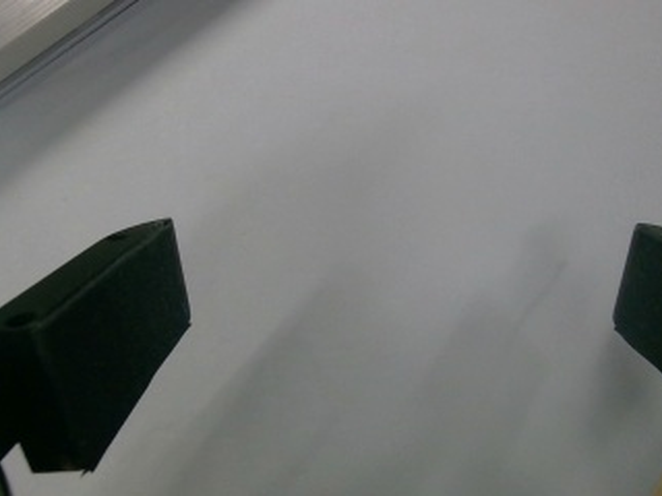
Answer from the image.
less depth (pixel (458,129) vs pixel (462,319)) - pixel (462,319)
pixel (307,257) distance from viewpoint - 13 centimeters
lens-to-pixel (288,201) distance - 14 centimeters
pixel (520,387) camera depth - 11 centimeters
